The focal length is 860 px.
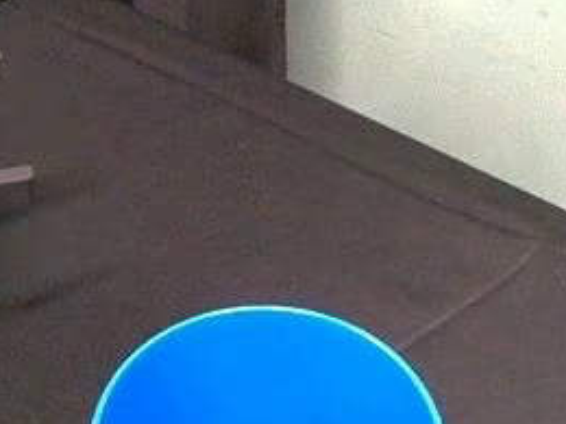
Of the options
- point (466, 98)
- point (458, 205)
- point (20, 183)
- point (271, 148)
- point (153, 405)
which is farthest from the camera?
point (466, 98)

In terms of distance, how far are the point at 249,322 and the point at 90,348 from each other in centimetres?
27.1

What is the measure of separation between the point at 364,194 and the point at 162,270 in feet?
0.453

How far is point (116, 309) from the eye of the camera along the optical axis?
443 mm

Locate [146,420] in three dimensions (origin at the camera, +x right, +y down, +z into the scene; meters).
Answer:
(-0.027, 0.041, 0.164)

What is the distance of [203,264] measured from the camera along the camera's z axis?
1.557ft

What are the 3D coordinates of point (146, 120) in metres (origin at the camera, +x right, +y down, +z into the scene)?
(-0.099, -0.066, 0.618)

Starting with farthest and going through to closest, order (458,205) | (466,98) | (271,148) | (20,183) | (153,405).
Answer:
(466,98)
(271,148)
(458,205)
(20,183)
(153,405)

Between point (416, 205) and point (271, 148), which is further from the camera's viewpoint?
point (271, 148)

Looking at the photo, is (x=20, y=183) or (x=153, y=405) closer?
(x=153, y=405)

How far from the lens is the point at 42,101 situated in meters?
0.645

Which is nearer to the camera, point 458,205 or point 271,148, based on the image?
point 458,205

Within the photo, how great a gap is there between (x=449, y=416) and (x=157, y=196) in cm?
23.7

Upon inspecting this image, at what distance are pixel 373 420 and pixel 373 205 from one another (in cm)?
35.7

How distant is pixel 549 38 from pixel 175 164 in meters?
0.412

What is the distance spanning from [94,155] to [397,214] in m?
0.209

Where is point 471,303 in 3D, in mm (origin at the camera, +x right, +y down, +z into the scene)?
(95, 47, 446)

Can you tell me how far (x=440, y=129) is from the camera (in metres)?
0.949

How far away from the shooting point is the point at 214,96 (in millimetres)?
646

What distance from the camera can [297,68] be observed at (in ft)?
3.616

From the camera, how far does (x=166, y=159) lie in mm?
570

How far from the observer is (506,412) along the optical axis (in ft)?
1.259

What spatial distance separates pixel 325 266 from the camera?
1.548ft
